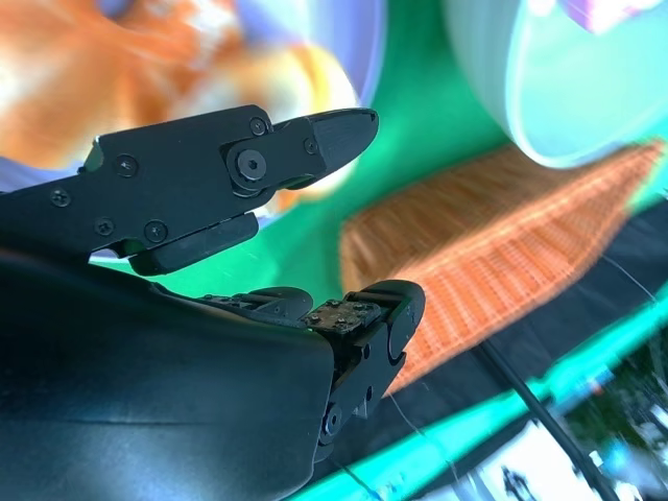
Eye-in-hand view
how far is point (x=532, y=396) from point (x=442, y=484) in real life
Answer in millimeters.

~515 mm

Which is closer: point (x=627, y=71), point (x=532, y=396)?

Point (x=627, y=71) is nearer the lens.

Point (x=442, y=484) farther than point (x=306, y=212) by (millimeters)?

Around 851 mm, I think.

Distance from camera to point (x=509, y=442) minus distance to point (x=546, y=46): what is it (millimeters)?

By about 899 mm.

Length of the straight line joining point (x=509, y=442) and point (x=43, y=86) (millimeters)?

Roughly 1320 mm.

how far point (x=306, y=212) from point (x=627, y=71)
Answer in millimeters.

About 219 mm, straight-line.

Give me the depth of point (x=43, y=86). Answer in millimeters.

About 152 mm from the camera.

